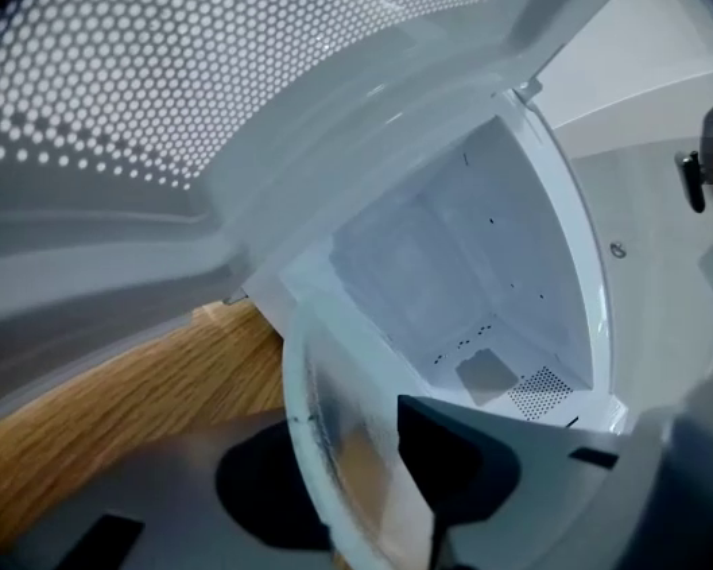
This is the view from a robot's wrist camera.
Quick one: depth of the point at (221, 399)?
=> 0.084 m.
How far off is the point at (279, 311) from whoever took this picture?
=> 0.123 m.
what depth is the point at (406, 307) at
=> 0.368 m.
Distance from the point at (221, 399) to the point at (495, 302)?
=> 0.391 m.
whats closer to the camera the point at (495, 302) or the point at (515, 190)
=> The point at (515, 190).
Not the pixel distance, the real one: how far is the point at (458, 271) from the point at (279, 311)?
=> 0.313 m.
